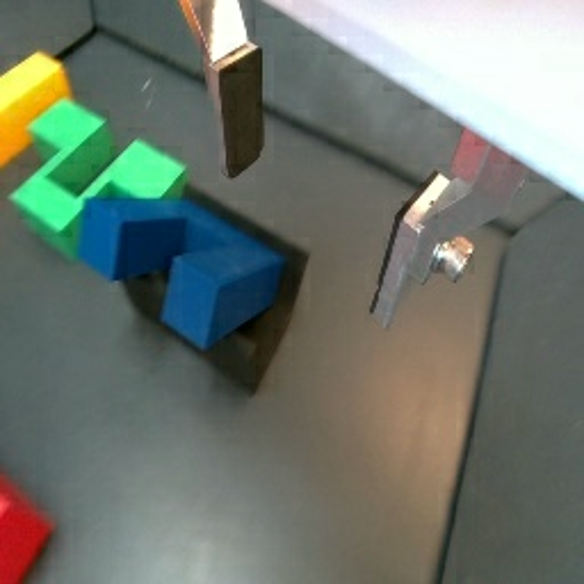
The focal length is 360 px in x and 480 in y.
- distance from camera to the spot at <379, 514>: 0.23m
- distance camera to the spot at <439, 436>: 0.26m
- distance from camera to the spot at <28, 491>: 0.23m
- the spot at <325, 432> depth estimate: 0.25m
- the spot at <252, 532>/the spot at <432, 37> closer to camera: the spot at <432, 37>
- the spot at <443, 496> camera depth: 0.24m
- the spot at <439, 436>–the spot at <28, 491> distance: 0.28m
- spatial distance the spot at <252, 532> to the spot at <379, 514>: 0.08m
